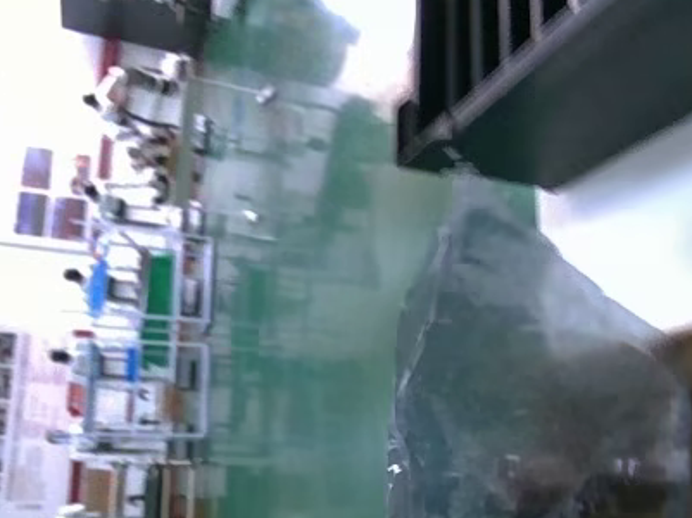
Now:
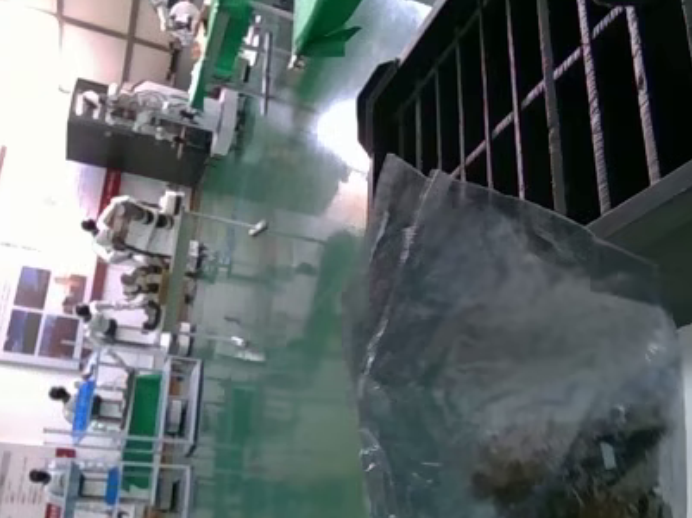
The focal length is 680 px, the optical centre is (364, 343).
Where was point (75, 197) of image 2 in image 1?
[73, 71]
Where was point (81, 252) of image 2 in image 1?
[85, 130]
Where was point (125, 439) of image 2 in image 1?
[141, 319]
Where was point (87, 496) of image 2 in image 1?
[108, 375]
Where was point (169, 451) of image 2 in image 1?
[186, 330]
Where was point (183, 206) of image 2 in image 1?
[188, 71]
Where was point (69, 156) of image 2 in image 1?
[64, 23]
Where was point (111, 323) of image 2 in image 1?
[120, 203]
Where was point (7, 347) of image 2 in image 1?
[17, 230]
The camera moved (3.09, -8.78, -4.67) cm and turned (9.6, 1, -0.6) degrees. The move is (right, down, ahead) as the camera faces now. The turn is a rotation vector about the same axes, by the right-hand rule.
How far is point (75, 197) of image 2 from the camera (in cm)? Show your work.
Same point in image 1: (73, 71)
Lens distortion: small
Corrected for the turn = (73, 71) rotated by (-9.6, -1, 0.6) degrees = (76, 192)
Disparity in y = 192 − 197 = -5 px, too small to triangulate
Depth ≈ 810.4 cm
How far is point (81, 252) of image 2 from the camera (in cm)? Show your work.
Same point in image 1: (85, 130)
Lens distortion: small
Corrected for the turn = (85, 130) rotated by (-9.6, -1, 0.6) degrees = (83, 246)
Disparity in y = 246 − 252 = -6 px, too small to triangulate
Depth ≈ 793.8 cm
